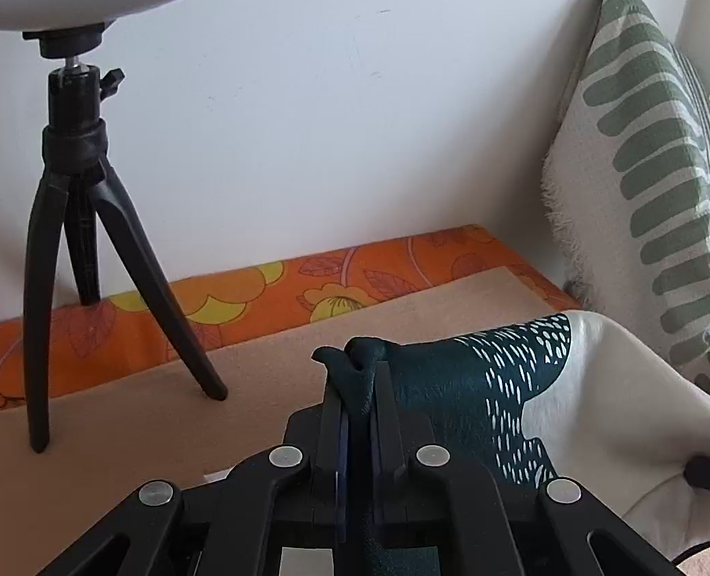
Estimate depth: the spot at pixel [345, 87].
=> 31 cm
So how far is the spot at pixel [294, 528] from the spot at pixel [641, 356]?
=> 21 cm
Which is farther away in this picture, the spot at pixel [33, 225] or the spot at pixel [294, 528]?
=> the spot at pixel [33, 225]
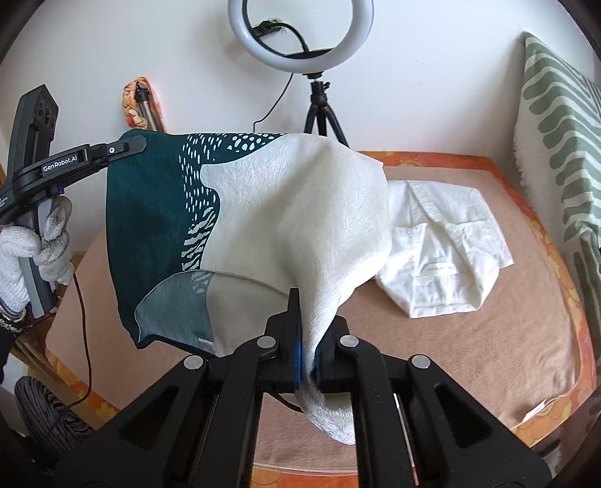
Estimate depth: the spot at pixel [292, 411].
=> 19 cm
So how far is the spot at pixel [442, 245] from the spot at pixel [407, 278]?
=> 7 cm
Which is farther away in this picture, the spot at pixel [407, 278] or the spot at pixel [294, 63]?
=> the spot at pixel [294, 63]
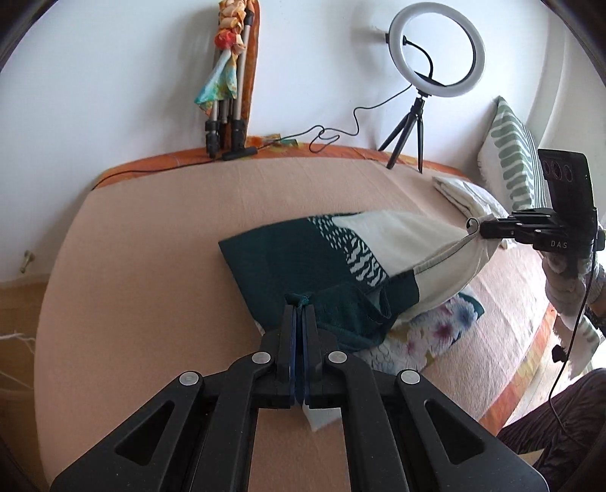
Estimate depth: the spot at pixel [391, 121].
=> 53 cm
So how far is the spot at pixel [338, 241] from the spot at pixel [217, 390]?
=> 20 cm
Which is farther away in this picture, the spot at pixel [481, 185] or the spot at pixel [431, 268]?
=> the spot at pixel [481, 185]
